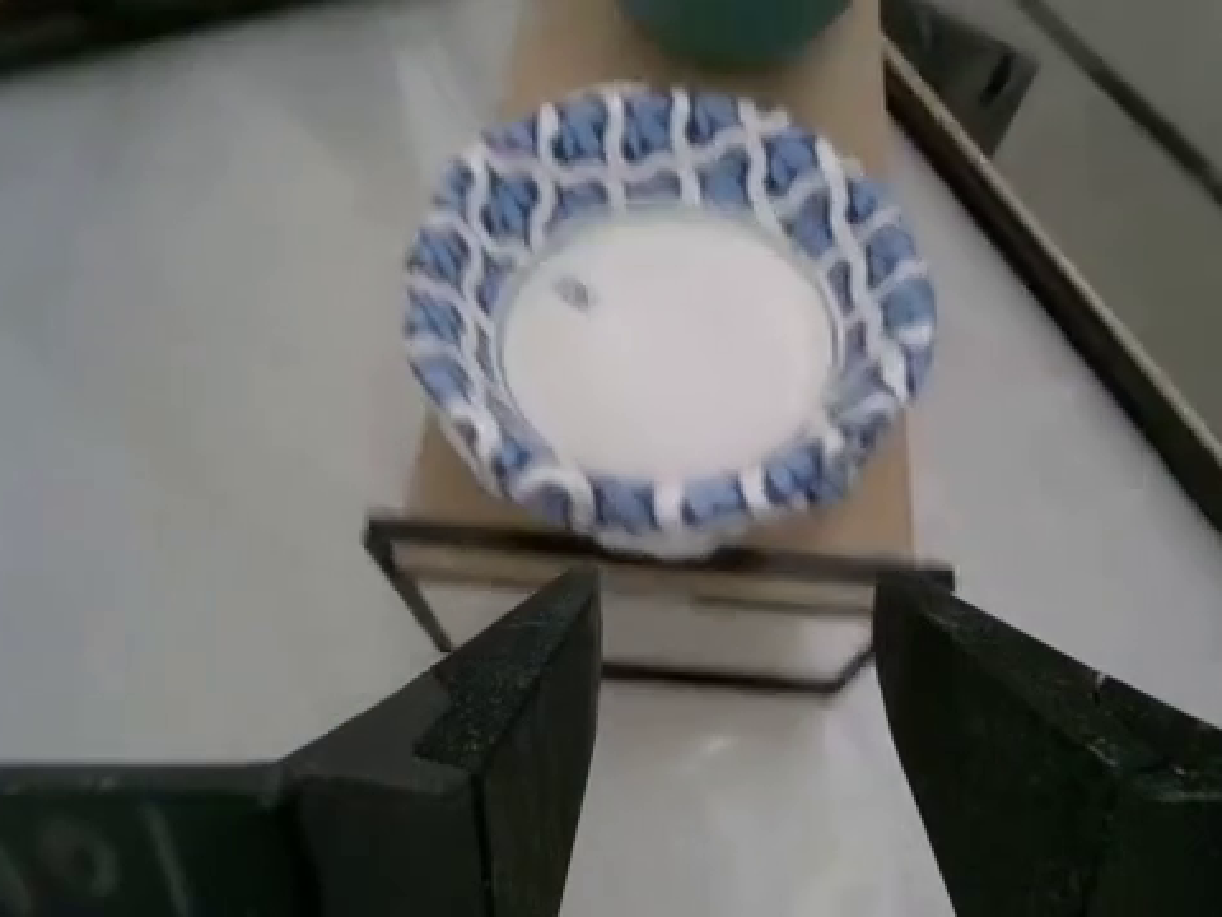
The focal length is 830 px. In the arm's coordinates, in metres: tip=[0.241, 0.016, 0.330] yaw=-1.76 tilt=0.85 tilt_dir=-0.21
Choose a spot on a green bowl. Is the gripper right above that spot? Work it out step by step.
Green bowl: at (765, 36)
Going straight down, the gripper lands at: (674, 827)
Offset right in the image ≈ 0.041 m
Offset up in the image ≈ 0.355 m
Image right, in the arm's axes = (cos(yaw), sin(yaw)) = (cos(-1.76), sin(-1.76)) = (-0.188, -0.982)
Image up, in the arm's axes = (-sin(yaw), cos(yaw)) = (0.982, -0.188)
Move = offset right × image right + offset up × image up = 0.041 × (-0.188, -0.982) + 0.355 × (0.982, -0.188) = (0.341, -0.107) m
Target = tip + move = (0.241, 0.016) + (0.341, -0.107) = (0.582, -0.091) m
Length of the move = √(0.341² + (-0.107)²) = 0.357 m
Lined up (within 0.02 m)? 0.357 ≥ 0.02, so no
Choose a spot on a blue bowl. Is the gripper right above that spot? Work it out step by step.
Blue bowl: at (630, 149)
Going straight down, the gripper lands at: (674, 827)
Offset right in the image ≈ -0.024 m
Offset up in the image ≈ 0.237 m
Image right, in the arm's axes = (cos(yaw), sin(yaw)) = (cos(-1.76), sin(-1.76)) = (-0.188, -0.982)
Image up, in the arm's axes = (-sin(yaw), cos(yaw)) = (0.982, -0.188)
Move = offset right × image right + offset up × image up = -0.024 × (-0.188, -0.982) + 0.237 × (0.982, -0.188) = (0.237, -0.021) m
Target = tip + move = (0.241, 0.016) + (0.237, -0.021) = (0.478, -0.005) m
Length of the move = √(0.237² + (-0.021)²) = 0.238 m
Lined up (within 0.02 m)? 0.238 ≥ 0.02, so no
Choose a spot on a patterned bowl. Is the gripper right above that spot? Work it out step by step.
Patterned bowl: at (673, 306)
Going straight down, the gripper lands at: (674, 827)
Offset right in the image ≈ -0.006 m
Offset up in the image ≈ 0.180 m
Image right, in the arm's axes = (cos(yaw), sin(yaw)) = (cos(-1.76), sin(-1.76)) = (-0.188, -0.982)
Image up, in the arm's axes = (-sin(yaw), cos(yaw)) = (0.982, -0.188)
Move = offset right × image right + offset up × image up = -0.006 × (-0.188, -0.982) + 0.180 × (0.982, -0.188) = (0.178, -0.028) m
Target = tip + move = (0.241, 0.016) + (0.178, -0.028) = (0.419, -0.012) m
Length of the move = √(0.178² + (-0.028)²) = 0.180 m
Lined up (within 0.02 m)? 0.180 ≥ 0.02, so no
